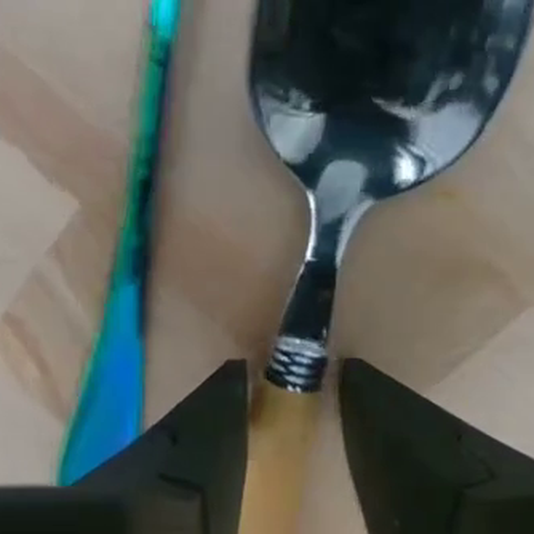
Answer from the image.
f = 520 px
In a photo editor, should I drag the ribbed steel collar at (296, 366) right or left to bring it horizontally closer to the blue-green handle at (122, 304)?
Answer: Left.
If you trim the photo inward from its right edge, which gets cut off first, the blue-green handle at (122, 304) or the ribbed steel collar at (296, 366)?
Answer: The ribbed steel collar.
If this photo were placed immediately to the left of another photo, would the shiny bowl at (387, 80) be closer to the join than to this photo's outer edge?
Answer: Yes.
